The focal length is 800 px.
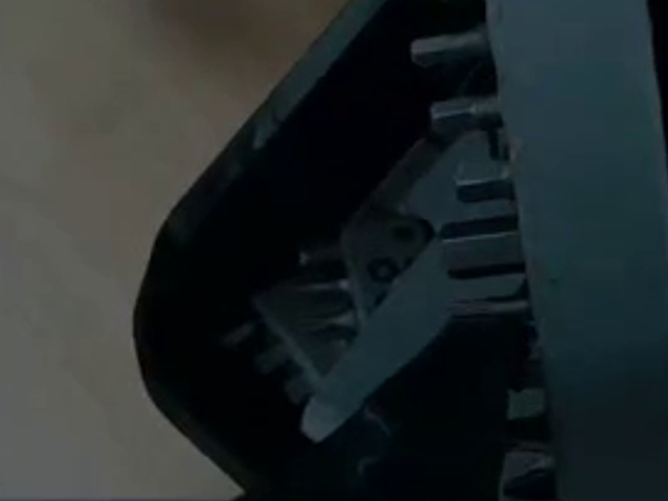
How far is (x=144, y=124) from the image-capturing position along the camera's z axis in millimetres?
217

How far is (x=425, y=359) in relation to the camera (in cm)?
8.5

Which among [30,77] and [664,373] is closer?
[664,373]

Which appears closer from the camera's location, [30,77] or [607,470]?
[607,470]

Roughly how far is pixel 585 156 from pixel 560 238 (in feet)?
0.034

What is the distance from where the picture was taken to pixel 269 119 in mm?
136

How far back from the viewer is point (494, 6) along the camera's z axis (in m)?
0.092

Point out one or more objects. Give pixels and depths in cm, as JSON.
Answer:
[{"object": "grey bit holder", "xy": [565, 215], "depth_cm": 9.3}]

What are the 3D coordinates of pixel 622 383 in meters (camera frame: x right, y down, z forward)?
(0.035, 0.016, 0.094)

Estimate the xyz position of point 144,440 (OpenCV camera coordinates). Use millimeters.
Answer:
(-40, 42, 195)

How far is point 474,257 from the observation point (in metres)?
0.101

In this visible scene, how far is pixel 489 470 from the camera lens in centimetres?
8.7

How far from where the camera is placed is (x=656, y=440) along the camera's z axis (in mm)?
94

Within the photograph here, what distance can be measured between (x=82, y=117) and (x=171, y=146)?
0.023m

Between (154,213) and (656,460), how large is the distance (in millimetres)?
147

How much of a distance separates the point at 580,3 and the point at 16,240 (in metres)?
0.159

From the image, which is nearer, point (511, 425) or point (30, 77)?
point (511, 425)

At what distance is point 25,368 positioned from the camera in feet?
0.658
